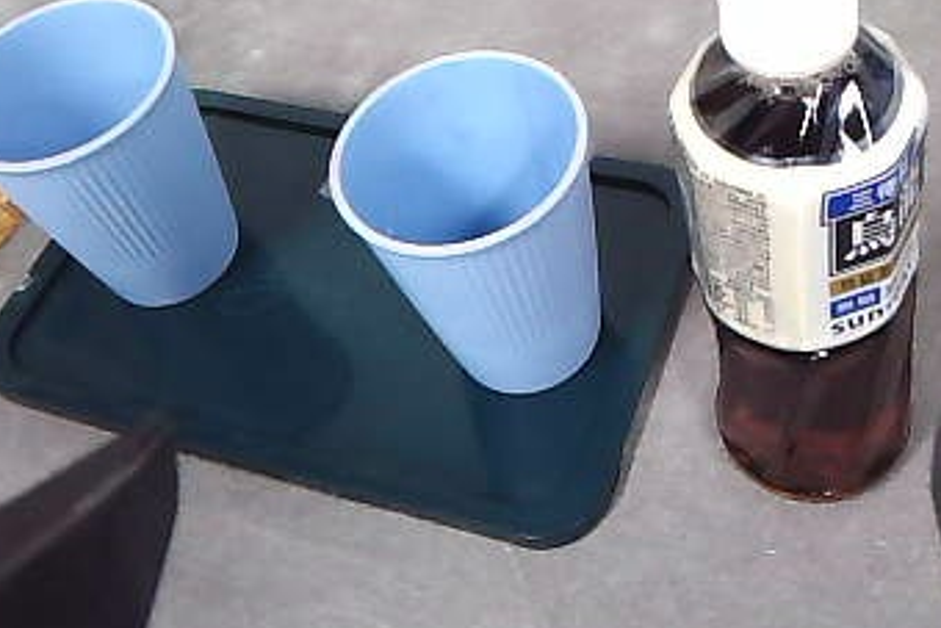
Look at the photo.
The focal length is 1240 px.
### Forward distance along the tool axis, fingertips to the dark bottle at (809, 247)?
A) 317 mm B) 169 mm
B

### Checking alignment with the dark bottle at (809, 247): does the arm go left or right?
A) left B) right
B

